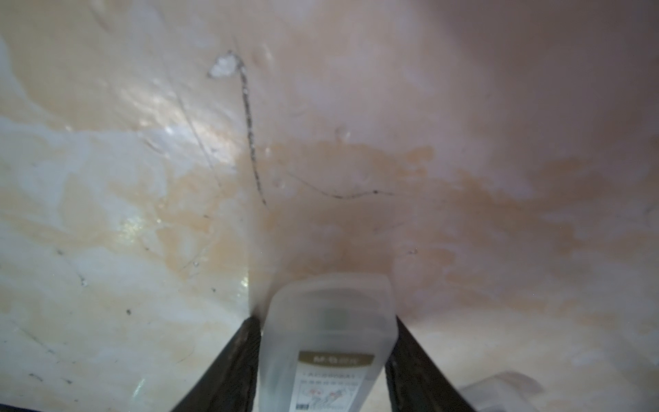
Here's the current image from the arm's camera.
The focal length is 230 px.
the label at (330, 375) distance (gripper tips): 0.016 m
